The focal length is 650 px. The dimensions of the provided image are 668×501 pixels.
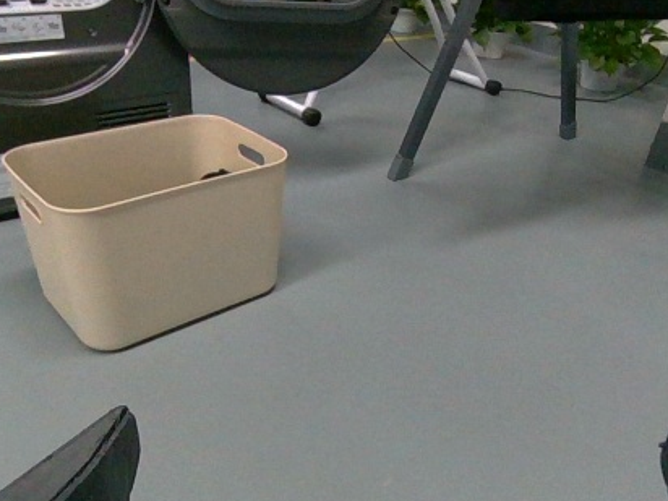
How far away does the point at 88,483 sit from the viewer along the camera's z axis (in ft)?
0.265

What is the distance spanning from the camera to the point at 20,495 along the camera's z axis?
7.5 cm

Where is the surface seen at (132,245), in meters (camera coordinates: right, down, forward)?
(-0.285, -0.006, 0.921)

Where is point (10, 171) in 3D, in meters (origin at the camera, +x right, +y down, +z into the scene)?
(-0.447, -0.109, 0.907)

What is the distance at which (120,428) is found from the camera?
0.093 m

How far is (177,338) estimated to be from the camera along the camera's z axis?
3.181ft

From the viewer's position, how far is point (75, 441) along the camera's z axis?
8.6 centimetres

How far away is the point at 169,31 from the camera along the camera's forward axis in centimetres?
129.7

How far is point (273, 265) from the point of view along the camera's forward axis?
110.4cm

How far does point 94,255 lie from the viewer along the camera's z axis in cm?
88.1

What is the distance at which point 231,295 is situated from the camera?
41.71 inches
